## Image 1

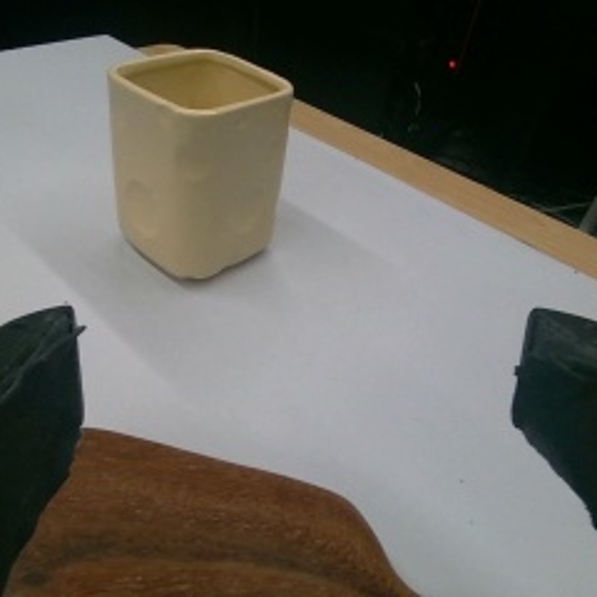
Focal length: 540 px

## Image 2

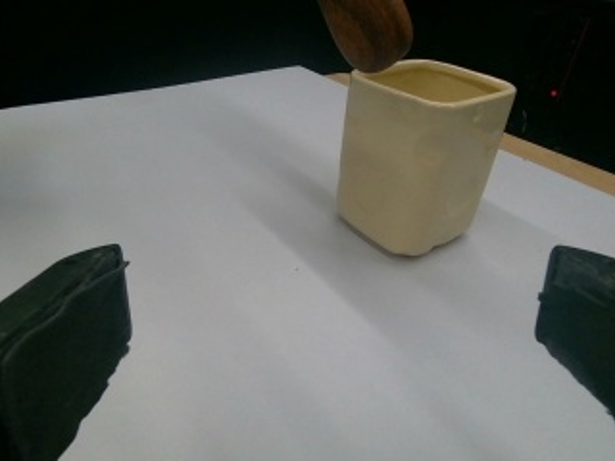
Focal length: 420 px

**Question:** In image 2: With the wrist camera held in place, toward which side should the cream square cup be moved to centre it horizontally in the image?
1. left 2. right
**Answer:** 1. left

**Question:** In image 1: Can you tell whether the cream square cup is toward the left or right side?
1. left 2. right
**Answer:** 1. left

